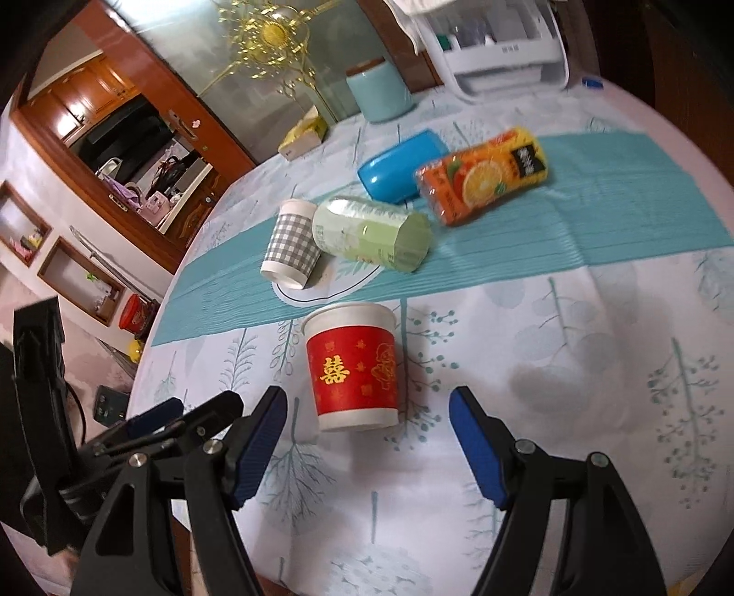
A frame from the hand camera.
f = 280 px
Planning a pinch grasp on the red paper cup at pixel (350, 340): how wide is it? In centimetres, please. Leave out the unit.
5.6
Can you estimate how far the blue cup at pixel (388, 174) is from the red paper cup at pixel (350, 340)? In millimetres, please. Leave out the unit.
199
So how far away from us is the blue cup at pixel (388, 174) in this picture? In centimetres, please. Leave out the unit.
27.4
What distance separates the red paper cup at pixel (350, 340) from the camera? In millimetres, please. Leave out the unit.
171
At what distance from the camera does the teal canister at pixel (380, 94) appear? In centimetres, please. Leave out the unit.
42.2
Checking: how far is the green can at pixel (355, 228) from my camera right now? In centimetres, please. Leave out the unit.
23.6
